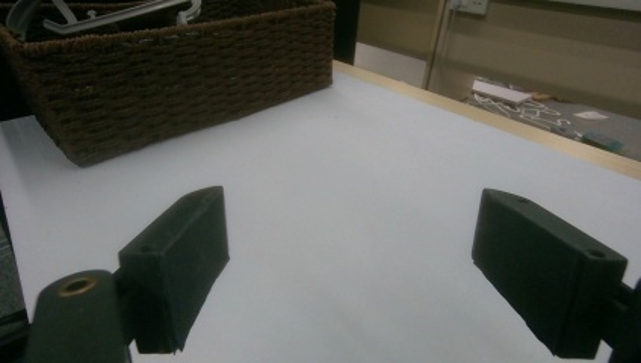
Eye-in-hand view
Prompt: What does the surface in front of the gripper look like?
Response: It is a flat, plain white tabletop with a light wood-coloured edge.

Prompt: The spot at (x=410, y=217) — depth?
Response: 29.7 centimetres.

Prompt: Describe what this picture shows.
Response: Two dark gripper fingers are spread apart over a mostly empty white surface, with a brown woven basket at the upper left and some clutter in the background at the right.

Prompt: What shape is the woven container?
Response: Rectangular, with an open top

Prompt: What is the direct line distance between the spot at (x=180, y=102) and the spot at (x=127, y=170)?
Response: 9.7 centimetres.

